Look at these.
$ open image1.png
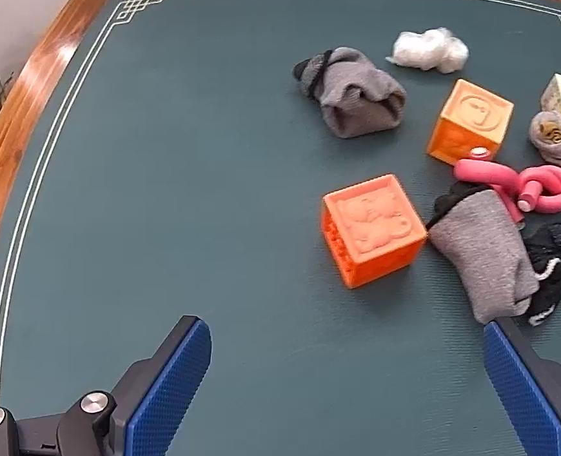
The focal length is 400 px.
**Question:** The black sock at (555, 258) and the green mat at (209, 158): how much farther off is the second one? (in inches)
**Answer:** 4.3 inches

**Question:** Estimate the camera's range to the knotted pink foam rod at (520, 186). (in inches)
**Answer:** 10.8 inches

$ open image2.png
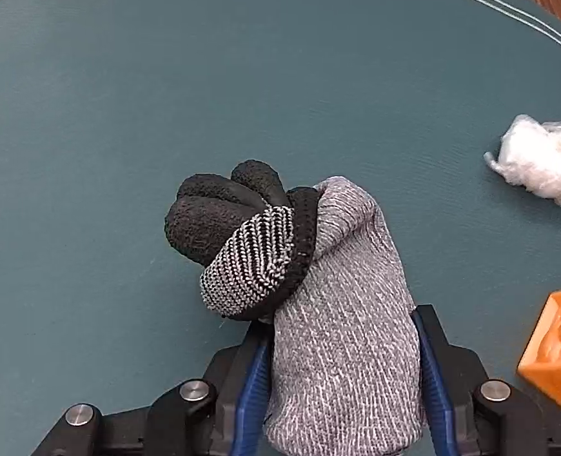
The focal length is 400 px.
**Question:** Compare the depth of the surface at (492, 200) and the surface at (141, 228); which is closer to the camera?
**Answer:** the surface at (141, 228)

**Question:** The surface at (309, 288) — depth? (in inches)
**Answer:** 3.8 inches

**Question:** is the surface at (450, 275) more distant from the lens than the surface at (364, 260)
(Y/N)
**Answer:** Y

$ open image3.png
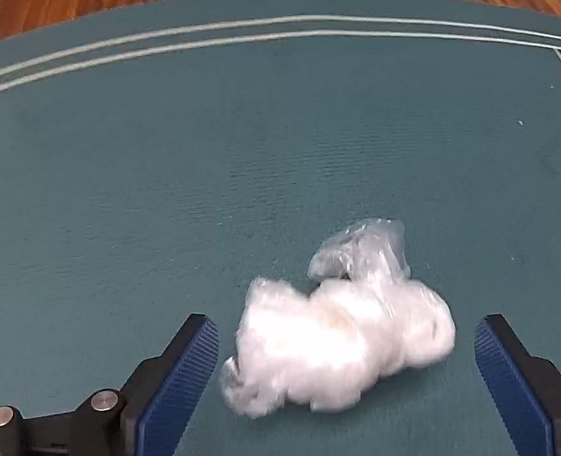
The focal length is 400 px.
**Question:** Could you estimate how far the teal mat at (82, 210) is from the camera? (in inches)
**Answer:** 6.6 inches

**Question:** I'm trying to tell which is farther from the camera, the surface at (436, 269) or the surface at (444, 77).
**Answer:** the surface at (444, 77)

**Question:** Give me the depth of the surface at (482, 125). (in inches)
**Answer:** 8.2 inches

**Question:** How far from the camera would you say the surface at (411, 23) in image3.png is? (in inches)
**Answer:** 9.2 inches

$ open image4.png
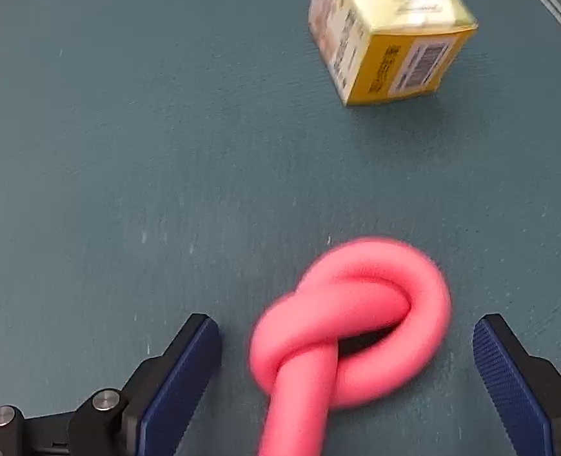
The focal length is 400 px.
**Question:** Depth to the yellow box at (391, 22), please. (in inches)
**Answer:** 4.6 inches

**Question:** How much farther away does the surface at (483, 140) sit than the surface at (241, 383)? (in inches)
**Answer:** 1.3 inches

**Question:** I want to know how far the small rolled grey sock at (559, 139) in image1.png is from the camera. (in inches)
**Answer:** 11.7 inches

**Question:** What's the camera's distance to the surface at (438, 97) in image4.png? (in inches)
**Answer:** 6.4 inches

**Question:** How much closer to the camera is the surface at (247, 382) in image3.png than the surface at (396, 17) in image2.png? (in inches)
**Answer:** 4.5 inches

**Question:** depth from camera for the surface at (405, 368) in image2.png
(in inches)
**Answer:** 3.4 inches

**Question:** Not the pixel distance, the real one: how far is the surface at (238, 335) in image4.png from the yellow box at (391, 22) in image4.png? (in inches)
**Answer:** 4.6 inches

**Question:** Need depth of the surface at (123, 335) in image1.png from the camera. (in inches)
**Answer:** 11.2 inches

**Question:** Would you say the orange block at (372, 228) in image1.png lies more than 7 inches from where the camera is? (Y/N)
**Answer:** Y

